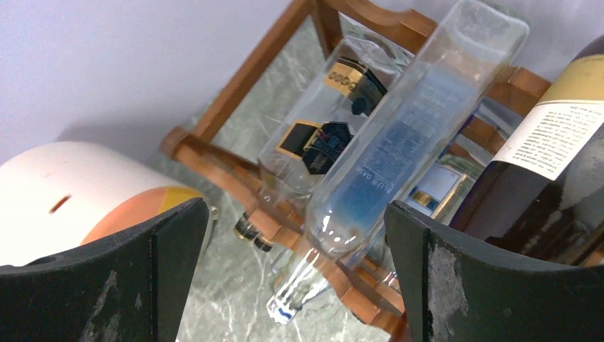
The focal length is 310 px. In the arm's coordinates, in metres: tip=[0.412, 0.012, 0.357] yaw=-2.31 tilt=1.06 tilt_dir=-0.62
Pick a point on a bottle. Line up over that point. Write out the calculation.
Bottle: at (531, 210)
Going straight down, the gripper lands at: (324, 214)
Error right in the image ~ 0.125 m
Error up in the image ~ 0.000 m
Image right, in the arm's axes = (cos(yaw), sin(yaw)) = (cos(-2.31), sin(-2.31)) = (-0.674, -0.739)
Image up, in the arm's axes = (-sin(yaw), cos(yaw)) = (0.739, -0.674)
Move = error right * image right + error up * image up = 0.125 * (-0.674, -0.739) + 0.000 * (0.739, -0.674) = (-0.084, -0.092) m
Goal = tip + move = (0.412, 0.012) + (-0.084, -0.092) = (0.328, -0.080) m
Distance to move = sqrt((-0.084)**2 + (-0.092)**2) = 0.125 m
Lined up before moving (within 0.02 m)? 0.125 >= 0.02, so no
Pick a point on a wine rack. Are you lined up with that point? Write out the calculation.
Wine rack: at (374, 302)
Going straight down, the gripper lands at: (324, 214)
Error right in the image ~ 0.033 m
Error up in the image ~ -0.063 m
Image right, in the arm's axes = (cos(yaw), sin(yaw)) = (cos(-2.31), sin(-2.31)) = (-0.674, -0.739)
Image up, in the arm's axes = (-sin(yaw), cos(yaw)) = (0.739, -0.674)
Move = error right * image right + error up * image up = 0.033 * (-0.674, -0.739) + (-0.063) * (0.739, -0.674) = (-0.069, 0.018) m
Goal = tip + move = (0.412, 0.012) + (-0.069, 0.018) = (0.343, 0.030) m
Distance to move = sqrt((-0.069)**2 + 0.018**2) = 0.071 m
Lined up (within 0.02 m)? 0.071 >= 0.02, so no
